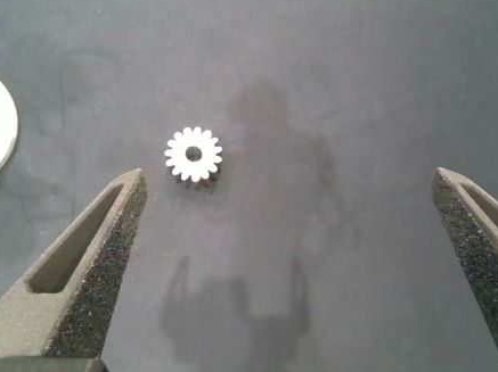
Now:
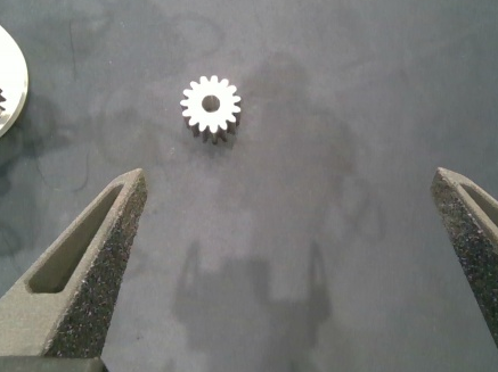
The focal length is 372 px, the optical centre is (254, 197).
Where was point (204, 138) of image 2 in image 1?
[187, 185]
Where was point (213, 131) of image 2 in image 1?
[195, 180]
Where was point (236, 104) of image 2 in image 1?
[218, 154]
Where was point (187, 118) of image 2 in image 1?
[170, 168]
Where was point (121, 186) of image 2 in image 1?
on the gripper
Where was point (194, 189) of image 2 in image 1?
[176, 233]
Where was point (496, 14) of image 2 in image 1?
[455, 72]
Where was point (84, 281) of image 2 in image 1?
on the gripper
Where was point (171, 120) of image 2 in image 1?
[156, 167]
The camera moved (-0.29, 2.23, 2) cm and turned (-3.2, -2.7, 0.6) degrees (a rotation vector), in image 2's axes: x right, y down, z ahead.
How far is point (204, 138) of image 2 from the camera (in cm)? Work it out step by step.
In image 1: (187, 185)
Lens distortion: small
Corrected for the turn = (187, 185) rotated by (3.2, 2.7, -0.6) degrees = (205, 165)
Shift in y = 165 − 138 = 27 px
Pixels from centre = 165 − 197 = -32 px
Depth = (focal length × move down − pixels from centre × move ahead) / shift = (372 × 2.23 − (-32) × 2) / 27 = (829.56 − (-64)) / 27 = 893.56 / 27 = 33.1 cm
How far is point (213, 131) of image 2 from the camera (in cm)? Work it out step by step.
In image 1: (195, 180)
Lens distortion: small
Corrected for the turn = (195, 180) rotated by (3.2, 2.7, -0.6) degrees = (212, 160)
Shift in y = 160 − 131 = 29 px
Pixels from centre = 160 − 197 = -37 px
Depth = (focal length × move down − pixels from centre × move ahead) / shift = (372 × 2.23 − (-37) × 2) / 29 = (829.56 − (-74)) / 29 = 903.56 / 29 = 31.2 cm
